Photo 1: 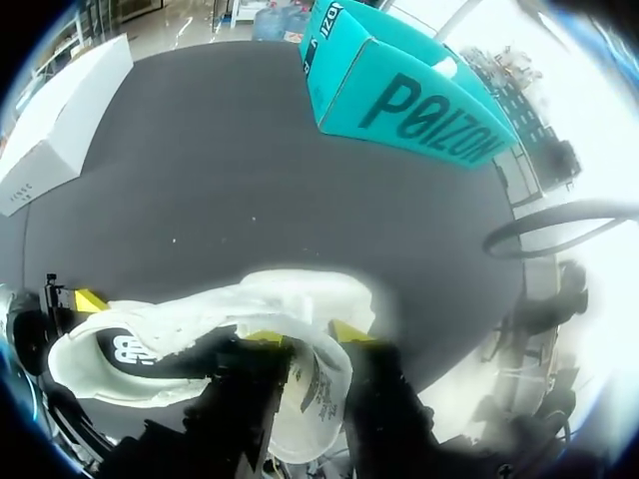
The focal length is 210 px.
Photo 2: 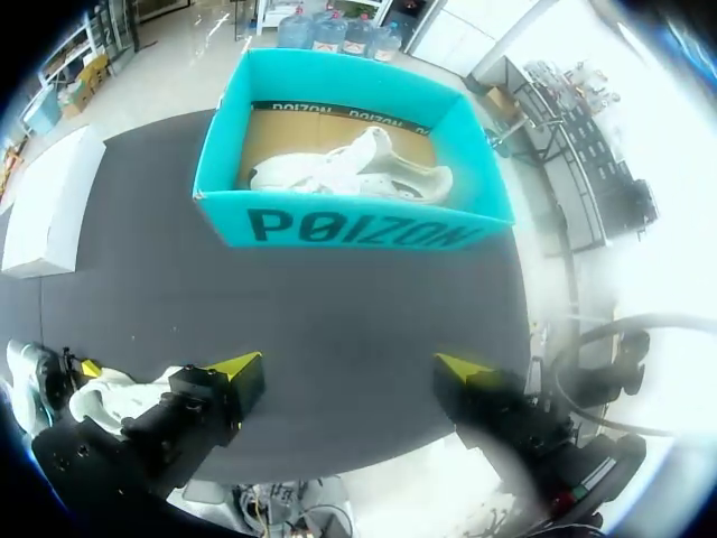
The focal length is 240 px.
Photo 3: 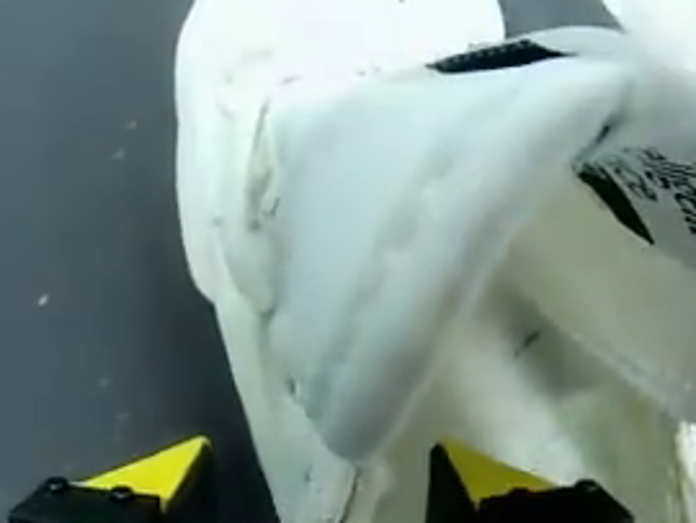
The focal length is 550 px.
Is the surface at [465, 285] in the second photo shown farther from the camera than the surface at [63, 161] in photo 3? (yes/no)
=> Yes
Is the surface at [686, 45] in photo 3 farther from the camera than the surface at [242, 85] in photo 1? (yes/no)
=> Yes
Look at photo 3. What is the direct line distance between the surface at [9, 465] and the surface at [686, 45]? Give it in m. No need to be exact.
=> About 1.69 meters
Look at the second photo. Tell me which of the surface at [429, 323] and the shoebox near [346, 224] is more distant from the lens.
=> The surface at [429, 323]
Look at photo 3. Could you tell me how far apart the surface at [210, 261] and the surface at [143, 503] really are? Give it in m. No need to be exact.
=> About 0.10 meters
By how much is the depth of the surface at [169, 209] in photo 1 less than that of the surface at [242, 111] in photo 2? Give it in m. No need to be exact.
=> 0.10 meters
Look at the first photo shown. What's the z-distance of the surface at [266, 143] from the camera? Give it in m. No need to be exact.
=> About 0.24 meters
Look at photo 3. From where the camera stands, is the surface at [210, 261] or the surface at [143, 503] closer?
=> The surface at [143, 503]
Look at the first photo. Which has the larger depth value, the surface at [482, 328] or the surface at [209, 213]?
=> The surface at [482, 328]
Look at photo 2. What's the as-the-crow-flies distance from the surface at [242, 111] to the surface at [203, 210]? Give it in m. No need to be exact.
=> About 0.22 meters
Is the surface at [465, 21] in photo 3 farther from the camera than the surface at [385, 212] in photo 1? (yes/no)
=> No
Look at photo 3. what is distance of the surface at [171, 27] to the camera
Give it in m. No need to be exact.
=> About 0.21 meters
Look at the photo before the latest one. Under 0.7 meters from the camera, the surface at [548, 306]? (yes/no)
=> No
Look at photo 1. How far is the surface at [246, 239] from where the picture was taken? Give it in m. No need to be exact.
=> About 0.21 meters
